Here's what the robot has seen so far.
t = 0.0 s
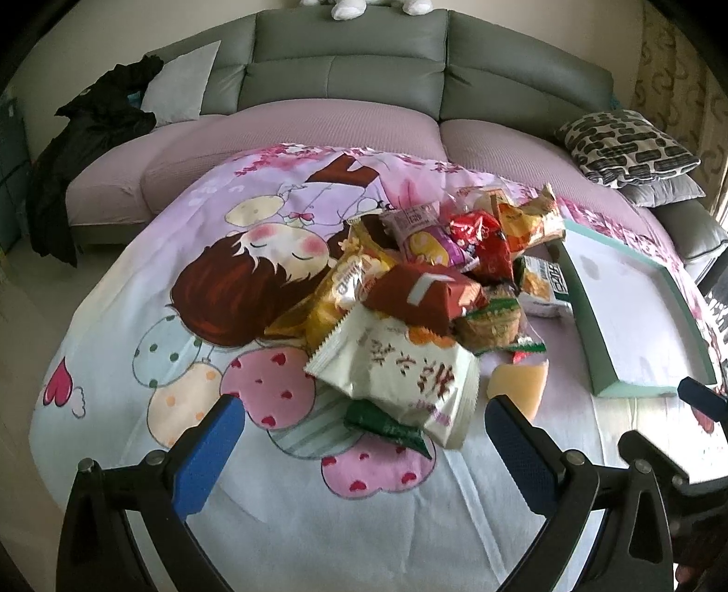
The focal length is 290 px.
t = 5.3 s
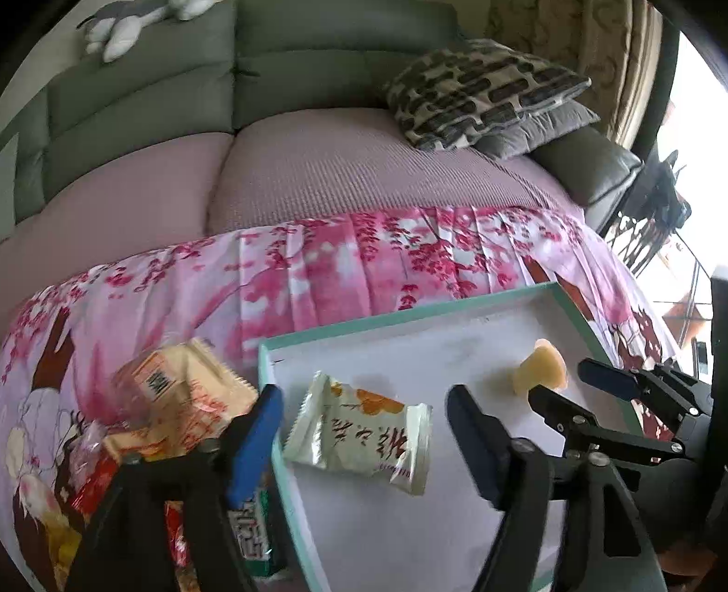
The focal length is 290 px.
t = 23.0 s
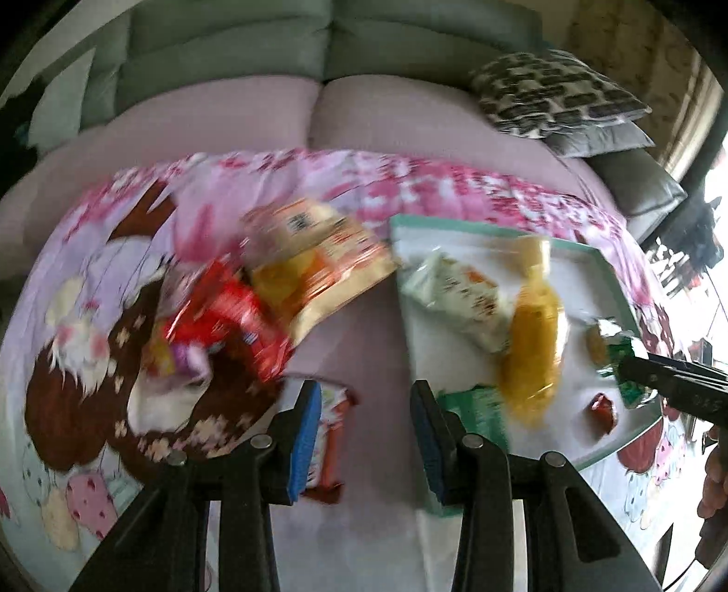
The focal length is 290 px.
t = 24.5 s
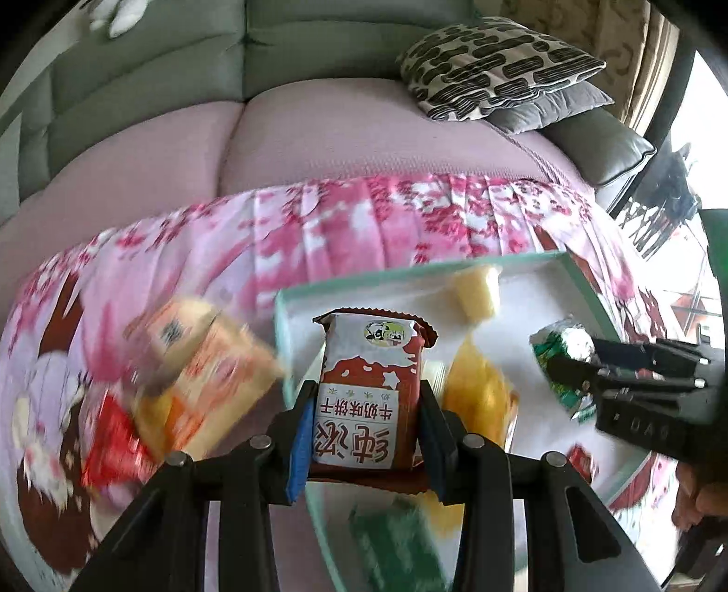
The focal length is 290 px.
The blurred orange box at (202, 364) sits 5 in from the camera.
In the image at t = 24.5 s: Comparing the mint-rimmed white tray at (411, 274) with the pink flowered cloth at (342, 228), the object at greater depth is the pink flowered cloth.
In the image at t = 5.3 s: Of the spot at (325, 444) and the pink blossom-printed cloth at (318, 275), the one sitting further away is the pink blossom-printed cloth at (318, 275).
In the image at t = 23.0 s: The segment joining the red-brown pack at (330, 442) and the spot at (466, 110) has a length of 26 in.
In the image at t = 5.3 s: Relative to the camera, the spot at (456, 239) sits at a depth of 13 in.
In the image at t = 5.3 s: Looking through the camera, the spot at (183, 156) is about 20 in away.
